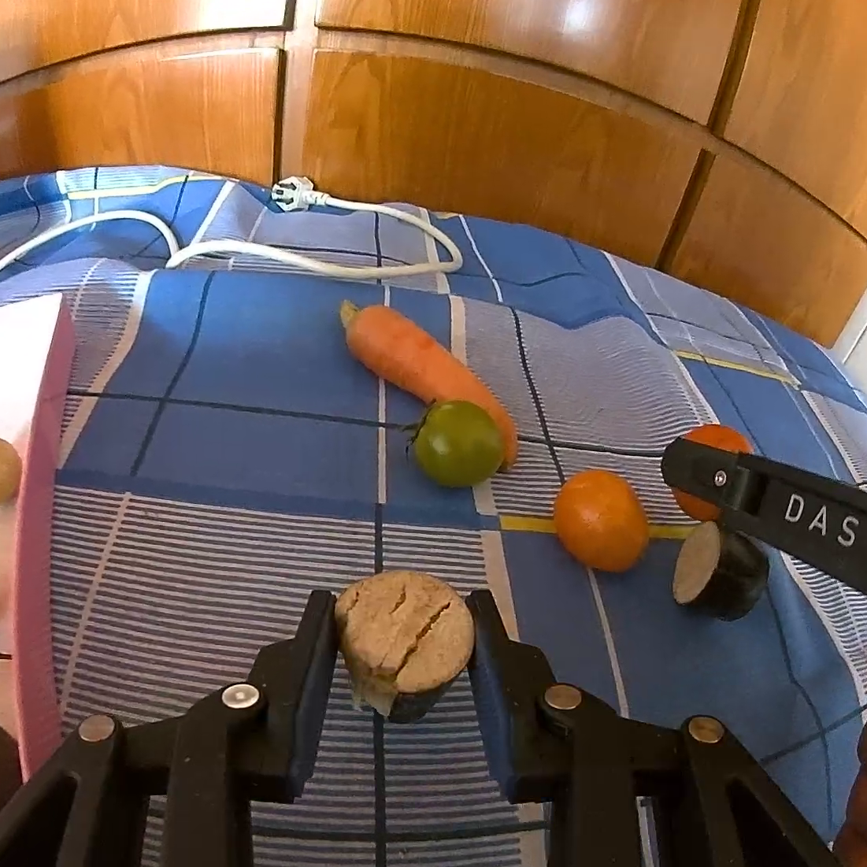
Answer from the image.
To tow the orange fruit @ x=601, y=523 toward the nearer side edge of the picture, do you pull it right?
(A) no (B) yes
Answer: (B)
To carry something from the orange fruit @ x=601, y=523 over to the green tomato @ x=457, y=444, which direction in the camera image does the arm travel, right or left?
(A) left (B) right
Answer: (A)
